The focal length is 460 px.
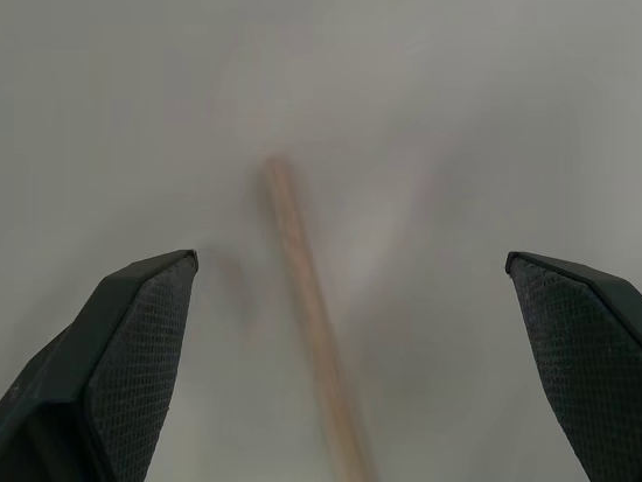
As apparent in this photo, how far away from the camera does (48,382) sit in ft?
0.189

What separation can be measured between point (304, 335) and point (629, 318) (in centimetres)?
7.2

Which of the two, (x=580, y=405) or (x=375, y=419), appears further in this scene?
(x=375, y=419)

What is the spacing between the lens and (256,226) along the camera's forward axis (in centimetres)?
11.9

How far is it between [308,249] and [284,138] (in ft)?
0.099

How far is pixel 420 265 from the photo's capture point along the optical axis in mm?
124

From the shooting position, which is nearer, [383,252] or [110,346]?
[110,346]

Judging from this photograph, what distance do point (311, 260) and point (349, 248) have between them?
0.011 metres

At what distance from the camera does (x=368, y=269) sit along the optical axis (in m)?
0.122

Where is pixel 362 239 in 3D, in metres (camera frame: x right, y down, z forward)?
(0.011, 0.000, 0.123)

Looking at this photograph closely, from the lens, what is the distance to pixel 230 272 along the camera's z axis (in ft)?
0.381

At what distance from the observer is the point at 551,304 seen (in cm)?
8.6

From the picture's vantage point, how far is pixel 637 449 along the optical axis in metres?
0.063

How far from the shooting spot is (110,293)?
7.1cm

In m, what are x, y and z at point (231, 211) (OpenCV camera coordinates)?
(-0.023, -0.007, 0.118)

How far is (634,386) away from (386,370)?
0.062m

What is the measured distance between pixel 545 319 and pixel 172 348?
0.071 metres

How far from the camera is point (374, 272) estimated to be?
12.2 cm

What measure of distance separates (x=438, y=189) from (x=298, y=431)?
7.3 centimetres

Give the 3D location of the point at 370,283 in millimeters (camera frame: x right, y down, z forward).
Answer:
(13, 11, 121)

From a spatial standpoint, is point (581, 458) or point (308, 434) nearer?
point (581, 458)
